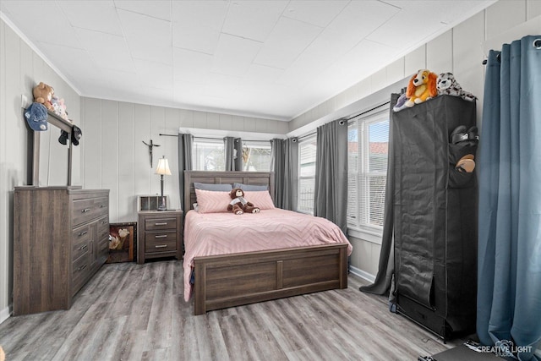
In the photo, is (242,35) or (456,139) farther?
(242,35)

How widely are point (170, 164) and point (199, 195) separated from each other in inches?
38.0

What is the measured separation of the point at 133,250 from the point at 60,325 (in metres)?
1.86

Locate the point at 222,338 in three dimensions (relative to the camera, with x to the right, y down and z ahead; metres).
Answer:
(-0.36, 1.18, 1.93)

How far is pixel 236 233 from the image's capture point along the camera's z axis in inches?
97.6

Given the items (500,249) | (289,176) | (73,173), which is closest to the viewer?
(500,249)

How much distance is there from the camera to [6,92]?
2.20 meters

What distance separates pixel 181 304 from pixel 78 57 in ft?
9.31

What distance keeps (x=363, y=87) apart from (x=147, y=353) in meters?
3.42

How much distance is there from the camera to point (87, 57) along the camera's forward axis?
2822mm

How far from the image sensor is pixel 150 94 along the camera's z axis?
3.94m

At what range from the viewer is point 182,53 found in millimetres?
2723

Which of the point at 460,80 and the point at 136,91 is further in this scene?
the point at 136,91

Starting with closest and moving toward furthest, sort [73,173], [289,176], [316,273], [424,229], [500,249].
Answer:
[500,249], [424,229], [316,273], [73,173], [289,176]

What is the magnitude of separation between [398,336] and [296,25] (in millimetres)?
2647

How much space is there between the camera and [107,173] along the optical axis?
410 cm

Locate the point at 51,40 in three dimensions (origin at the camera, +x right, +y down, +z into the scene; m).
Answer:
(-2.11, -1.35, 2.49)

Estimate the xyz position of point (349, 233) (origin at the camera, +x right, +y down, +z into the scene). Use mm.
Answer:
(1076, 725, 3533)

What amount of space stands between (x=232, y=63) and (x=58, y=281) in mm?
2749

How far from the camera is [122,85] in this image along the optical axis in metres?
3.62

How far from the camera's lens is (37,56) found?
2.69 m

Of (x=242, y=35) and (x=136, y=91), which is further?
(x=136, y=91)

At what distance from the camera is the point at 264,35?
2.39 m
